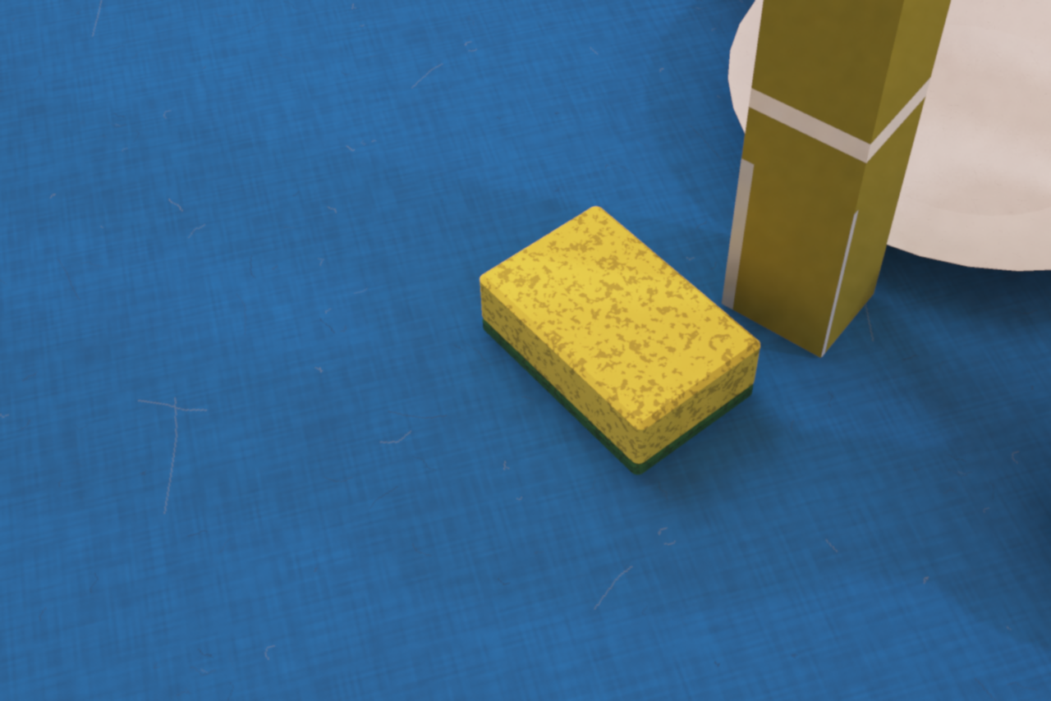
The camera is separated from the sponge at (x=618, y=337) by 49.9 cm.
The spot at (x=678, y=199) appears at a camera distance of 58.1 cm.
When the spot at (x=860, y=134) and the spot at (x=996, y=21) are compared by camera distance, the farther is the spot at (x=996, y=21).
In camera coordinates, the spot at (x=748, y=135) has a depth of 47.7 cm.
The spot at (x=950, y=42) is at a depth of 63.1 cm.
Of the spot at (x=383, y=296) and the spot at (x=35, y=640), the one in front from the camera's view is the spot at (x=35, y=640).
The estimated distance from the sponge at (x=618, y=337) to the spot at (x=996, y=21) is 26.4 cm.
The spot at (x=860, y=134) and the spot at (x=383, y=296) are 19.7 cm apart.
